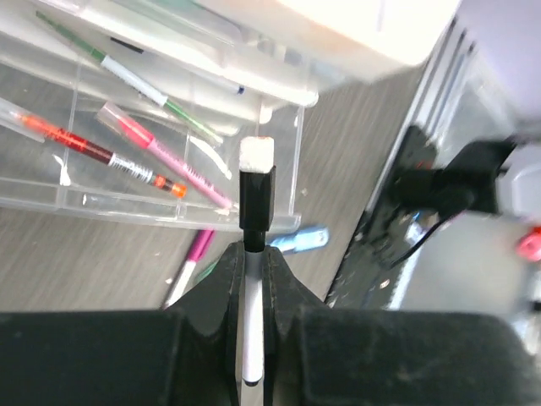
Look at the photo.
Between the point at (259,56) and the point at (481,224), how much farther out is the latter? About 0.42m.
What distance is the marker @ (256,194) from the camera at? The marker @ (256,194) sits about 0.14m away.
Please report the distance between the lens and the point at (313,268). About 0.45m from the camera.
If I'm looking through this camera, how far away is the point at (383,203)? Looks like 0.50m.
